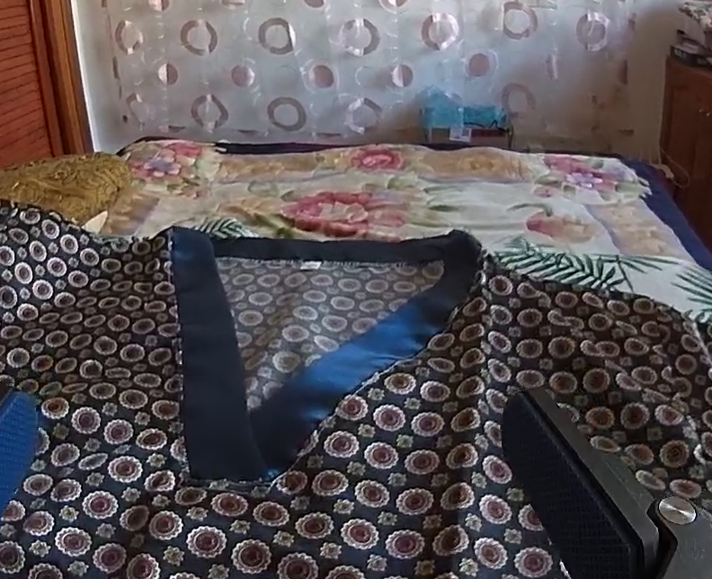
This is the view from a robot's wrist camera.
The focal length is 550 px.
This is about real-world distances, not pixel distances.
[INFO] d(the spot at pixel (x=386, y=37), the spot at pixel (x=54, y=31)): 1.226 m
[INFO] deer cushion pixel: Not in view
